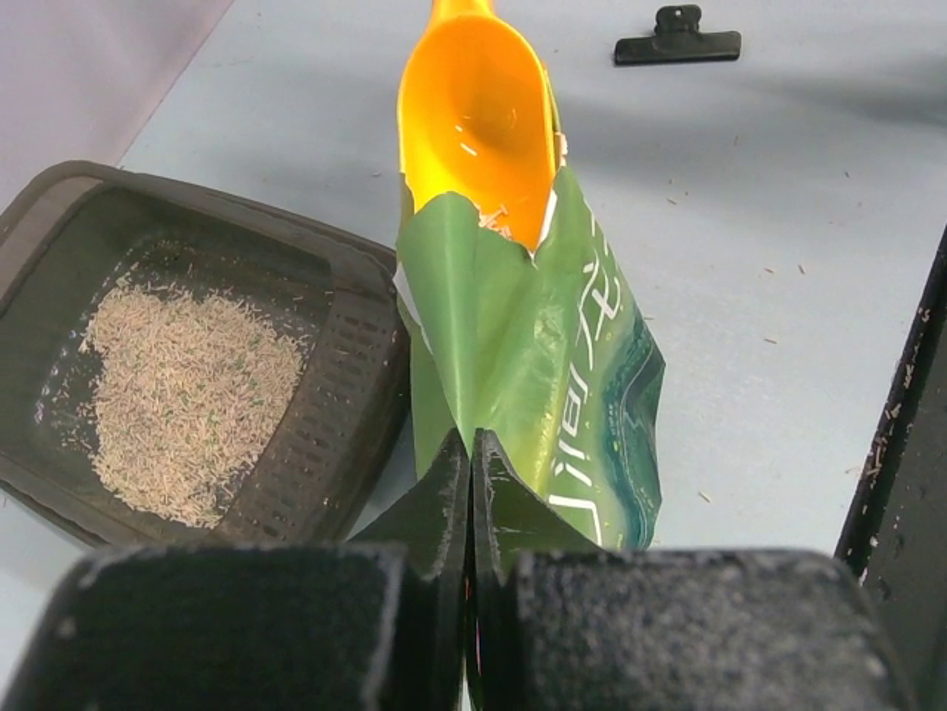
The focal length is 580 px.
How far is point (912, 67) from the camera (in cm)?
44.2
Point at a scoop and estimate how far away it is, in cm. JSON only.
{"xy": [475, 102], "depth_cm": 22.2}
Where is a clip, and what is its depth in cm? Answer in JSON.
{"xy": [678, 40], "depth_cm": 47.9}
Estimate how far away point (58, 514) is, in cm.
37.4
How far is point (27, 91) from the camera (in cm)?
50.5
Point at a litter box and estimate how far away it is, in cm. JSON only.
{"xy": [86, 221], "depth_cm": 47.0}
